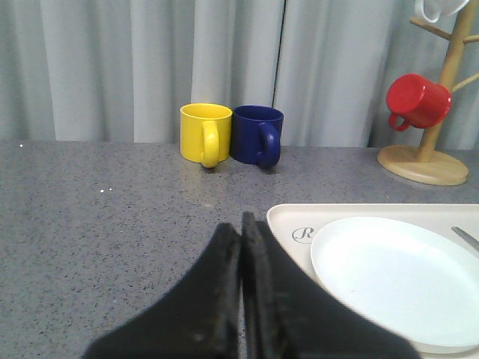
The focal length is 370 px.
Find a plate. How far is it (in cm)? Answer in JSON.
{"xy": [397, 272], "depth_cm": 39.5}
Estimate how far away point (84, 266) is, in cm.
37.4
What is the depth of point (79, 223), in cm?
44.2
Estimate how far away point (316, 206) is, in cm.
49.6
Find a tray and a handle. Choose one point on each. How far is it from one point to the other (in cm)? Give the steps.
Tray: pixel (295, 224), depth ≈ 46.9 cm
Handle: pixel (268, 157), depth ≈ 58.0 cm
Gap across the image ≈ 9.0 cm
Depth gap = 58.0 − 46.9 = 11.1 cm
Straight-line distance = √(gap across the image² + depth gap²) = √(9.0² + 11.1²) = 14.3 cm
